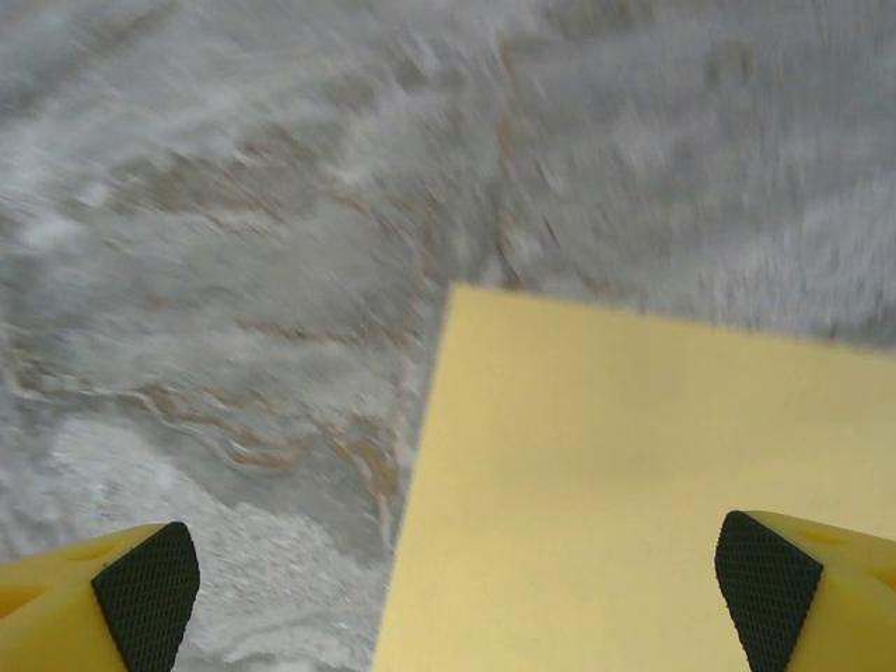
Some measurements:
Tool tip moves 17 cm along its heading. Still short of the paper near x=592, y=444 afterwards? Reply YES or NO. NO
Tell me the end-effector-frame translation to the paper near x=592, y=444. It's 4.5 cm to the right, 3.4 cm down and 7.4 cm forward in the gripper's frame.
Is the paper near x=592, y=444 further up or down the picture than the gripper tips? The paper near x=592, y=444 is further up in the picture.
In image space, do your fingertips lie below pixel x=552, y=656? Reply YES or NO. NO.
